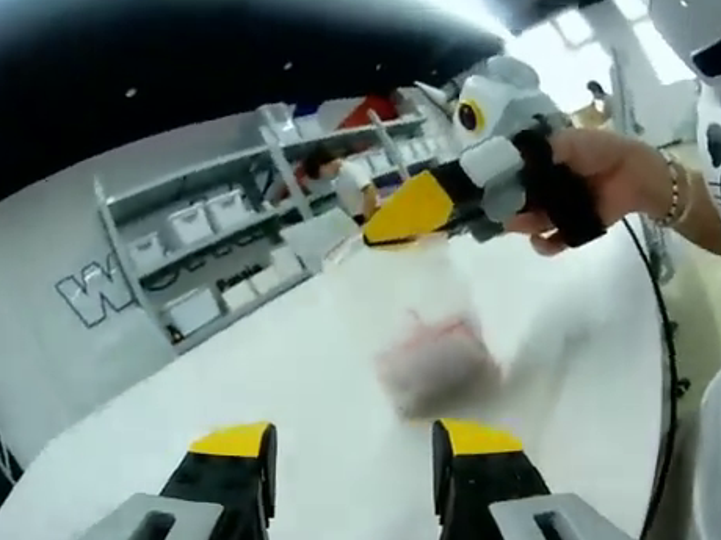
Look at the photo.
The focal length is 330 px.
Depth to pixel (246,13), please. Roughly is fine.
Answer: 2373 mm
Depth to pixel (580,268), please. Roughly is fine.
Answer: 283 mm
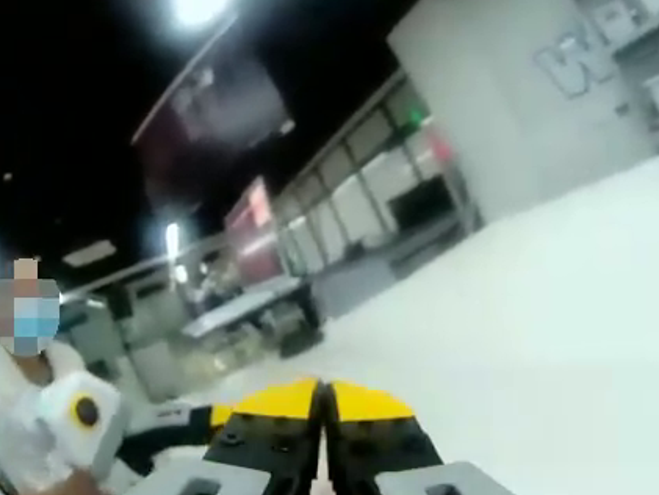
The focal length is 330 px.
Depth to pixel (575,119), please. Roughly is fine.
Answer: 2194 mm
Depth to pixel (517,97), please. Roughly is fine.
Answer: 2576 mm
